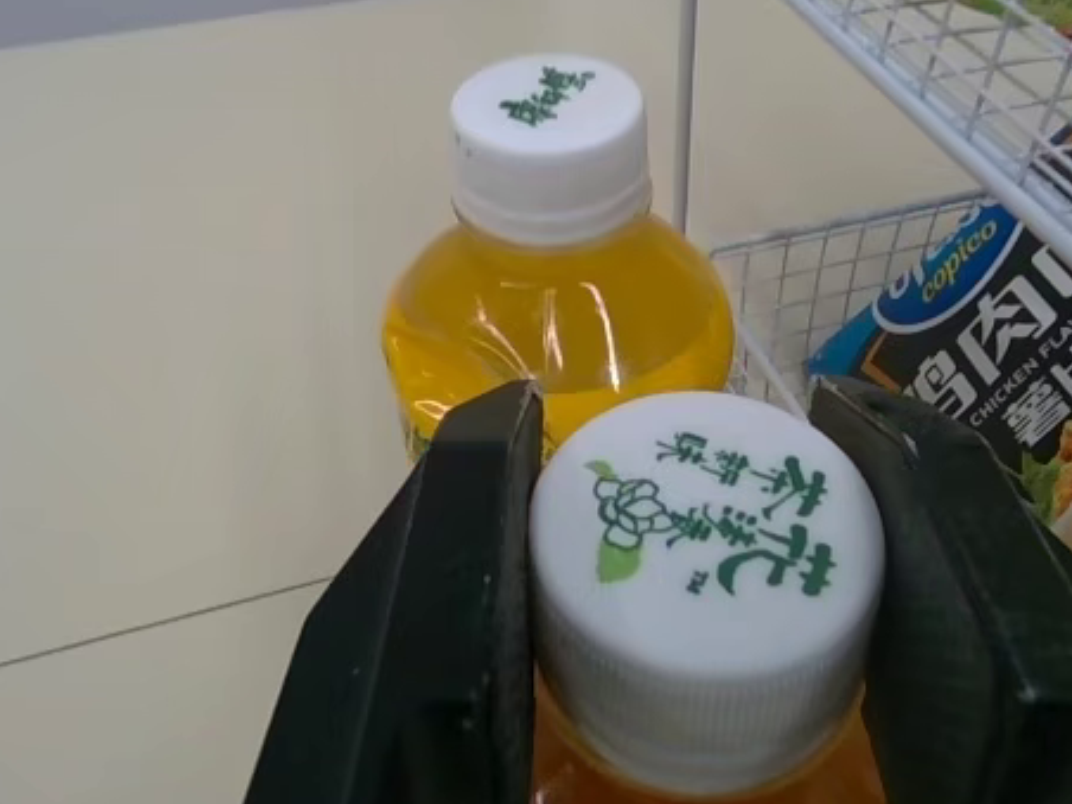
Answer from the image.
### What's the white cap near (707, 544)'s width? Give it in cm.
2.7 centimetres

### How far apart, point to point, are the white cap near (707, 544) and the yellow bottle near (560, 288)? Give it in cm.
7.3 centimetres

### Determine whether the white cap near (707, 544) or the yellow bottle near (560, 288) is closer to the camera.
the white cap

